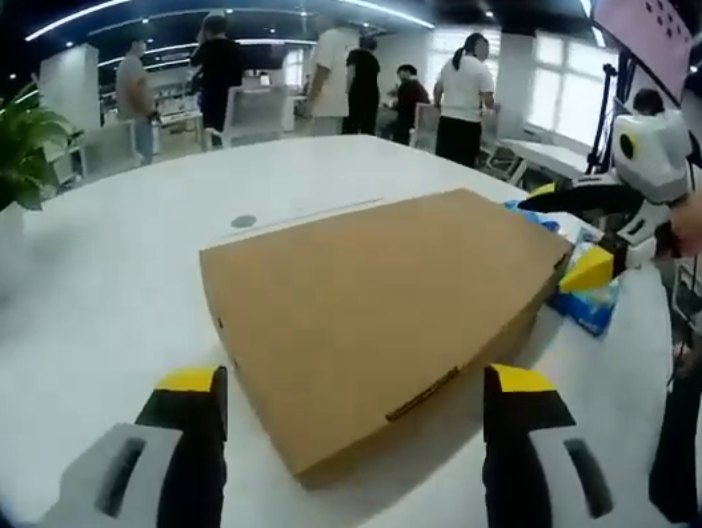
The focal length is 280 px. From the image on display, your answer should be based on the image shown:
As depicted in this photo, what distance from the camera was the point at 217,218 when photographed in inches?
16.08

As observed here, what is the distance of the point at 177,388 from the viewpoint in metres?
0.080

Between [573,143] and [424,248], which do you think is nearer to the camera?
[424,248]

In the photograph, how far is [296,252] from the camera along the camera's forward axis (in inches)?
7.12

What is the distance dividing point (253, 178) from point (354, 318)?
52.7cm

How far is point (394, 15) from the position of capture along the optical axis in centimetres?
357.2

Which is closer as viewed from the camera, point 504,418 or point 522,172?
point 504,418

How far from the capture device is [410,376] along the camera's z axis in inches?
4.40

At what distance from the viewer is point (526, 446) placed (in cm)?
5.1

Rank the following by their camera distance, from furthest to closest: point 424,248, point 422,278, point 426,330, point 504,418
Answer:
point 424,248
point 422,278
point 426,330
point 504,418

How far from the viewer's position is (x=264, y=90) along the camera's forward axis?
1557mm

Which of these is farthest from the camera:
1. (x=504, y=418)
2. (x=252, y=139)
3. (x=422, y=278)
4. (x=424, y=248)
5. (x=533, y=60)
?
(x=533, y=60)

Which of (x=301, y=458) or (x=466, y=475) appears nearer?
(x=301, y=458)

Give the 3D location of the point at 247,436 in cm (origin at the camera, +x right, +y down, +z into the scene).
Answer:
(-7.0, 11.9, 15.7)

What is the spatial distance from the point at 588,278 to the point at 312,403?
190mm

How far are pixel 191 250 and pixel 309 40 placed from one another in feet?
20.971

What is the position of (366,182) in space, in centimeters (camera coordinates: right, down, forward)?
(3.4, -17.3, 57.8)

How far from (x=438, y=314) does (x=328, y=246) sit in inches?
3.43

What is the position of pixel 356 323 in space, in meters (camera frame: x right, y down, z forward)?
(0.003, 0.029, 0.135)

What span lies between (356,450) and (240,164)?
721 millimetres

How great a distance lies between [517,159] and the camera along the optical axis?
186.3cm

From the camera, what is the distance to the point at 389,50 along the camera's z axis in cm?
485.2

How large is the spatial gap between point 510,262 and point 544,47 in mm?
5207
